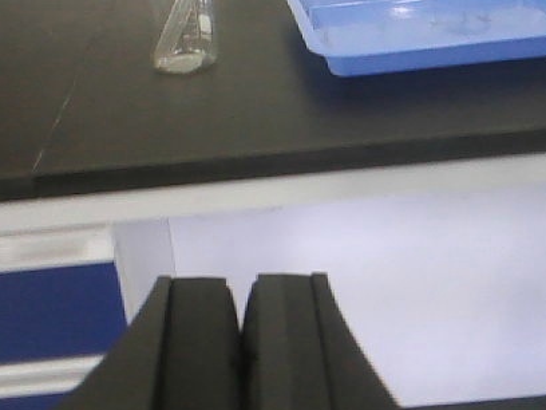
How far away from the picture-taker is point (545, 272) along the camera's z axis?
3.552 ft

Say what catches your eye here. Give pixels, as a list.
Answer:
- beaker [184, 20]

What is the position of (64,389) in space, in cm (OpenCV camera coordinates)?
(-20.2, 17.8, 65.0)

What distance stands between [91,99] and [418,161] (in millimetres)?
307

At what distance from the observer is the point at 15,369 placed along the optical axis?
0.634 m

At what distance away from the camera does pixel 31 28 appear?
0.810 meters

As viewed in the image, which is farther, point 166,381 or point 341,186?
point 341,186

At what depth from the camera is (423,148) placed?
51.7cm

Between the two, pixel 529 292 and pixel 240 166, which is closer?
pixel 240 166

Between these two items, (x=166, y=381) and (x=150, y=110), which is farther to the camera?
(x=150, y=110)

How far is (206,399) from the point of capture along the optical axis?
0.092 m

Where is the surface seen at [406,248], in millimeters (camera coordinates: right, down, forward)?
(205, 66, 1037)

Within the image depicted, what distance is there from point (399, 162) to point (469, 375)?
78.1 cm

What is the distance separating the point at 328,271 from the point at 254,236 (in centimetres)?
13.5

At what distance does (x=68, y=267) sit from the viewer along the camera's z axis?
0.577 metres

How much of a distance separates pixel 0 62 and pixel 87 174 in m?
0.296

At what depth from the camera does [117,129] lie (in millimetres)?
558

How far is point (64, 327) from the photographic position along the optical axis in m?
0.612
